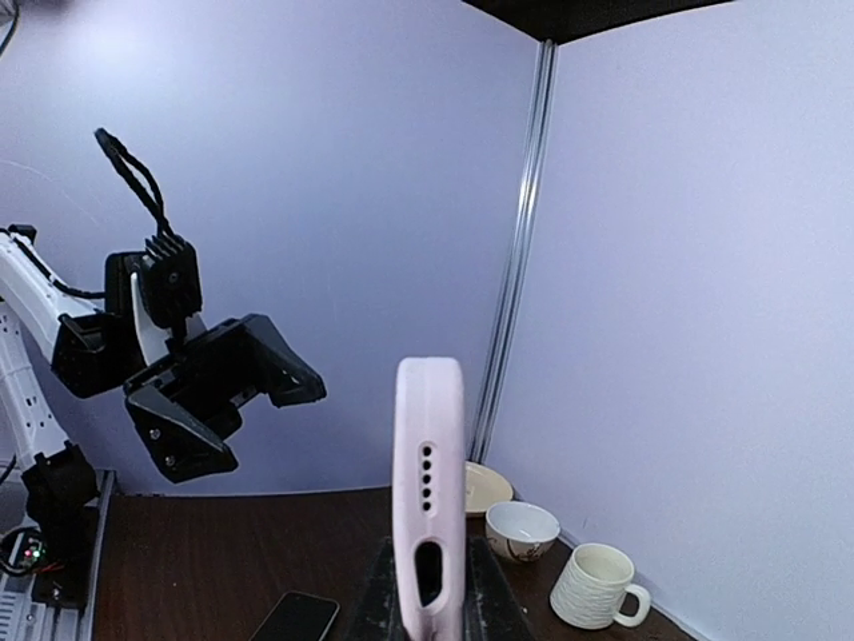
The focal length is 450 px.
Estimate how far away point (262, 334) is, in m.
0.289
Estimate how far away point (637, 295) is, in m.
0.668
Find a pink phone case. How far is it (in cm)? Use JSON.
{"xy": [429, 484], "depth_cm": 6.9}
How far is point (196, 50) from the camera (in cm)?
53.2
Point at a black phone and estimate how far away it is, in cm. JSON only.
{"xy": [300, 617], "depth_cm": 42.4}
